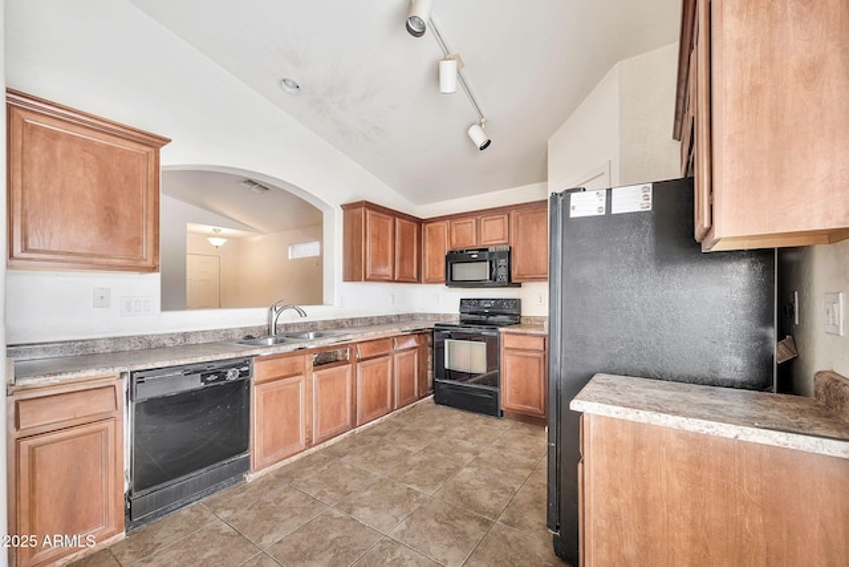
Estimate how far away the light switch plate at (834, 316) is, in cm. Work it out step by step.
Opposite edges: (834, 292), (835, 335)
Actual span ≈ 12.6 cm
Apparent span = sqrt((835 - 834)^2 + (335 - 292)^2) = 43 px
Focal length ≈ 340 px
Distance = focal length * actual span / apparent span = 340 * 12.6 / 43 = 99.6 cm
